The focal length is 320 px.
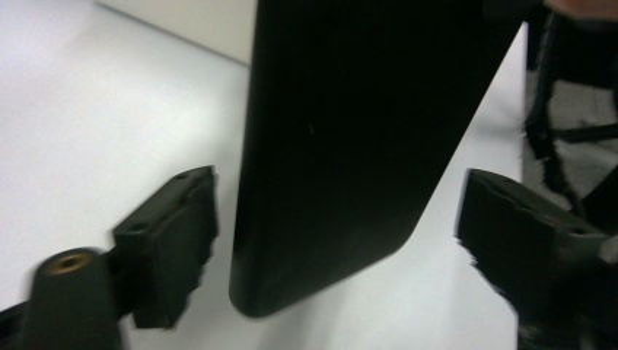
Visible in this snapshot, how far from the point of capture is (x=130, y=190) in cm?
19.6

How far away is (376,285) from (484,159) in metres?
0.14

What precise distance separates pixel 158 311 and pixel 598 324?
0.09 meters

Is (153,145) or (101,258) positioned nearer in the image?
(101,258)

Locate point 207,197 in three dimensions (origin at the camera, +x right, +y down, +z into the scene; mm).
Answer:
(-28, 6, 88)

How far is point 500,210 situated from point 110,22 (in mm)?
322

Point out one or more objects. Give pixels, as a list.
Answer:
- case (350, 146)

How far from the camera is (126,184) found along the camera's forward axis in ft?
0.65

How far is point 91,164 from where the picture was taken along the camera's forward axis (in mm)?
202

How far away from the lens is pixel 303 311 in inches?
6.87

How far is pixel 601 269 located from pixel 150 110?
0.25 m

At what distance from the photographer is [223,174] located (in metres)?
0.21

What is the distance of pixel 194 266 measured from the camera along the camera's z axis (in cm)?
8.0

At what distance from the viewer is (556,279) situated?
68mm

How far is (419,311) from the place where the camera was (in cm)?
18.3

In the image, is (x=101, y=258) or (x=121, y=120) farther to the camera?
(x=121, y=120)

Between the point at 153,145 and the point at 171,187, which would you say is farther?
the point at 153,145

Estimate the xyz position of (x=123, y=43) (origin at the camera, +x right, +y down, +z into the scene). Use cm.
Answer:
(-15.4, -10.9, 25.9)
